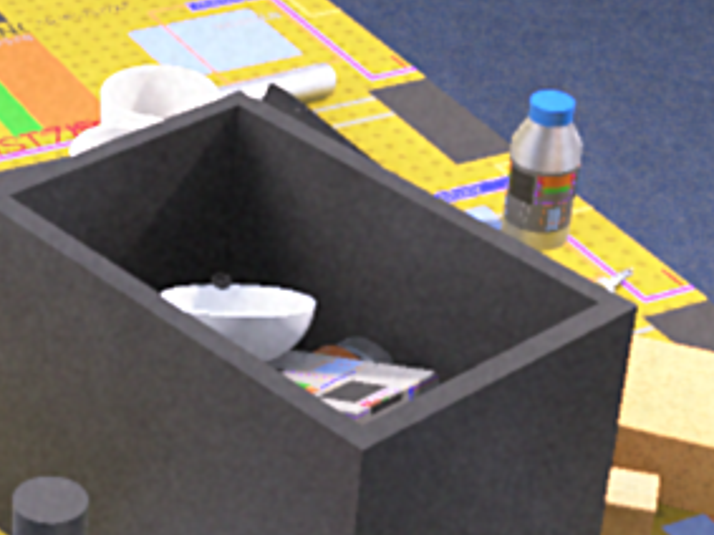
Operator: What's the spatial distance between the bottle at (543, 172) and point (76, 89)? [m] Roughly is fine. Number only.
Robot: 0.4
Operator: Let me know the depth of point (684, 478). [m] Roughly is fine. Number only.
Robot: 1.4
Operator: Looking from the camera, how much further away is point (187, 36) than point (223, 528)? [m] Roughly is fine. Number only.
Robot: 0.7
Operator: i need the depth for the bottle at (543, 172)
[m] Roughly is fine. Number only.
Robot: 1.7
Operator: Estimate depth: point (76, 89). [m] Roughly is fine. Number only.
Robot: 1.8
